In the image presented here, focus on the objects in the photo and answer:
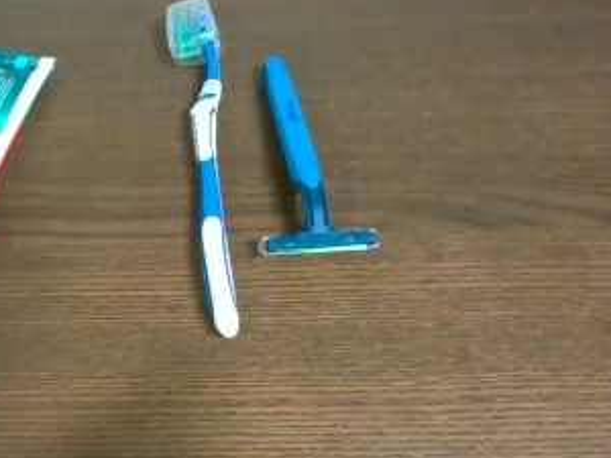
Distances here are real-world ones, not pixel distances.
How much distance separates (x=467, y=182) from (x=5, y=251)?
192 millimetres

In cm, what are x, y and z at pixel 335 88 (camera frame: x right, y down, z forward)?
(1.2, -6.6, 32.9)

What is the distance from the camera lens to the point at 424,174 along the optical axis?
0.298m

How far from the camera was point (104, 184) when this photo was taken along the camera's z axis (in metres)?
0.272

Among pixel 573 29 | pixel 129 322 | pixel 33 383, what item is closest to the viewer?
pixel 33 383

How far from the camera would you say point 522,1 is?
1.285 feet

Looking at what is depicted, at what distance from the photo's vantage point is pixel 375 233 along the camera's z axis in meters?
0.264

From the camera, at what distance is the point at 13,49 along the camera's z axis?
1.063ft

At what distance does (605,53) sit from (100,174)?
0.254 m

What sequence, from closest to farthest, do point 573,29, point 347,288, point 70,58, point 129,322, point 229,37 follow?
point 129,322
point 347,288
point 70,58
point 229,37
point 573,29

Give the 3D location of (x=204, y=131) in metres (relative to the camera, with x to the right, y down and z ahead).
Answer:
(-0.044, -0.042, 0.284)

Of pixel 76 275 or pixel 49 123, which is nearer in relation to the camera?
pixel 76 275

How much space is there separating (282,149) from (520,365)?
0.424 ft

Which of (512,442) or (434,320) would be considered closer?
(512,442)

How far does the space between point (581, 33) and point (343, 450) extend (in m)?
0.265

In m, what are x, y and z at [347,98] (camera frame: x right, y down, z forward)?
(0.018, -0.060, 0.325)

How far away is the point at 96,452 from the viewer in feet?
0.651

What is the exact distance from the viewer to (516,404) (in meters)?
0.232

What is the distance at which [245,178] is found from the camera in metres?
0.284

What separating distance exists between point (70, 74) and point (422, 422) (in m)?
0.227

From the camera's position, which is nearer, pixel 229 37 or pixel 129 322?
pixel 129 322

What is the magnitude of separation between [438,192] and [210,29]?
0.437 ft

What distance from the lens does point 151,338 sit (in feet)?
0.748
